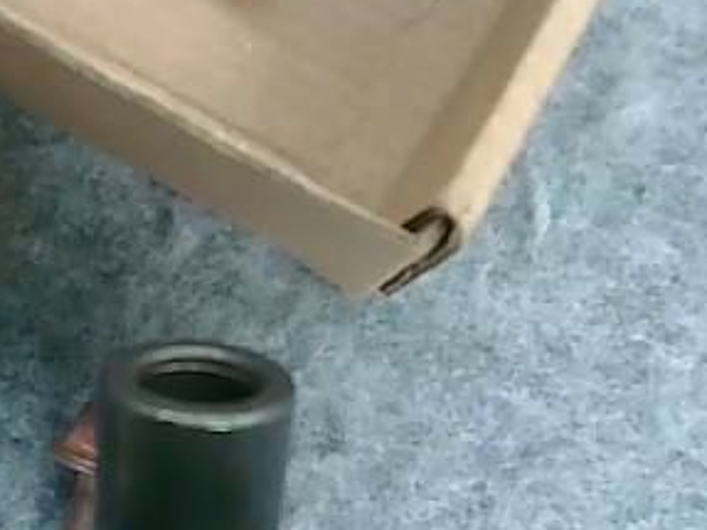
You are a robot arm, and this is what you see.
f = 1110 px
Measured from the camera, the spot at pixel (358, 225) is 5.2 inches away.
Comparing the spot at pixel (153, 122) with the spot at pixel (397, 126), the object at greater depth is the spot at pixel (397, 126).
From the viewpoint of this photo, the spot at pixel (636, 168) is 7.2 inches away.
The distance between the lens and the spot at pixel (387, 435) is 6.8 inches.
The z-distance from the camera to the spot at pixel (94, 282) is 6.6 inches.
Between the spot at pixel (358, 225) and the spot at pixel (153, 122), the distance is 1.1 inches.
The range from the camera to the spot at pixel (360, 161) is 6.9 inches.
